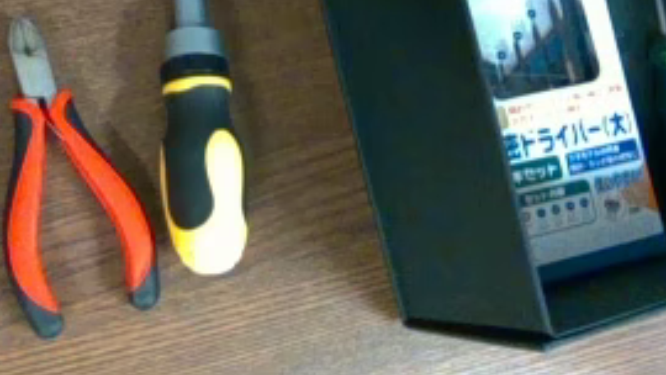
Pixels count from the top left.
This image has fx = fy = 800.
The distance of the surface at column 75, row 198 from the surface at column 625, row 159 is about 8.4 inches.
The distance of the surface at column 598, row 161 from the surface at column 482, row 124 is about 3.8 inches.
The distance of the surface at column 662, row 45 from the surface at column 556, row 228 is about 4.2 inches.
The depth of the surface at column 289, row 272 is 12.1 inches.
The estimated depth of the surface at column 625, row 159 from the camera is 13.4 inches.
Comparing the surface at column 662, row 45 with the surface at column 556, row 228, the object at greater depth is the surface at column 662, row 45.
